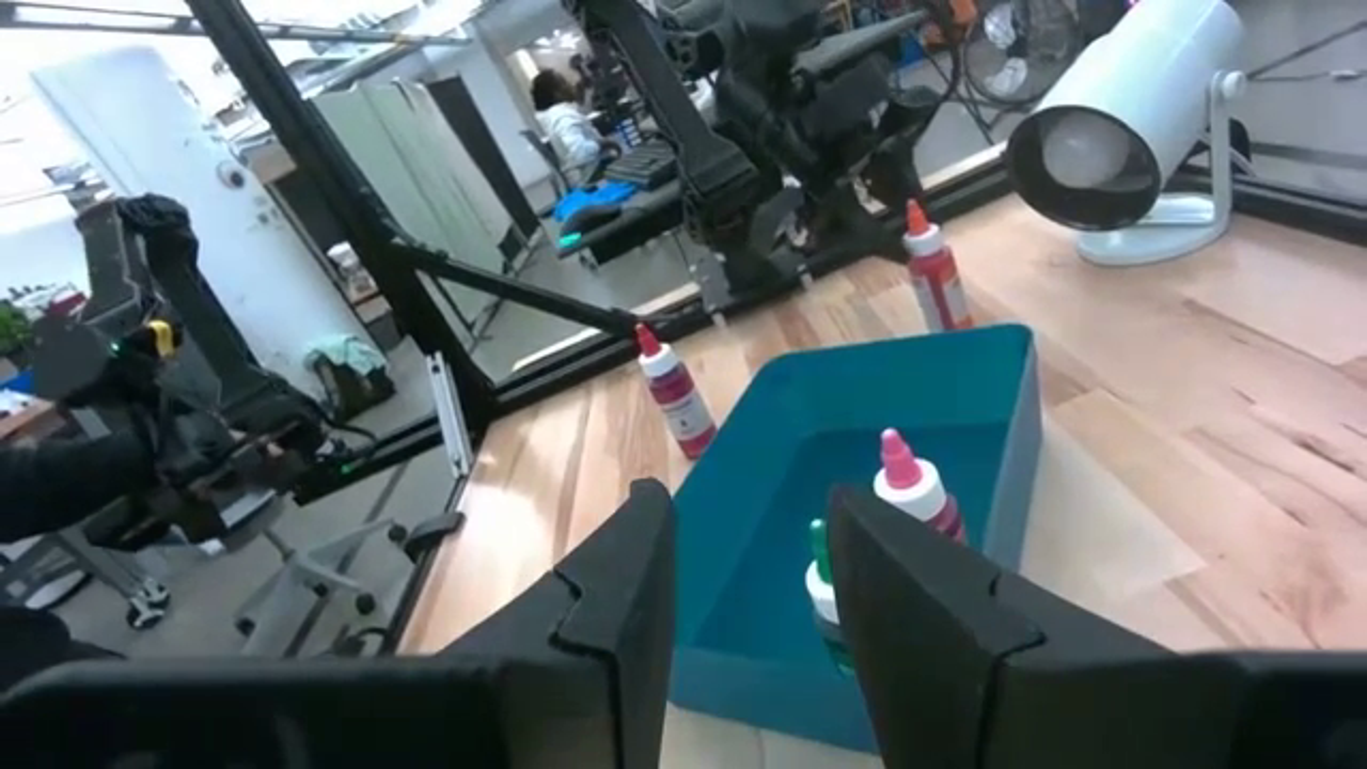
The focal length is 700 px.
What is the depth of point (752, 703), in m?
0.319
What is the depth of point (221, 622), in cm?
276.2
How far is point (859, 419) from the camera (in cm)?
50.7
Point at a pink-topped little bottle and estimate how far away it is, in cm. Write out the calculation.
Position in the image: (908, 488)
Endpoints: (882, 458), (964, 536)
Size in the image = sqrt((964 - 882)^2 + (536 - 458)^2) = 113 px
Actual size ≈ 5.0 cm
Distance from the camera = focal length * actual size / size in the image = 700 * 5.0 / 113 = 31.0 cm
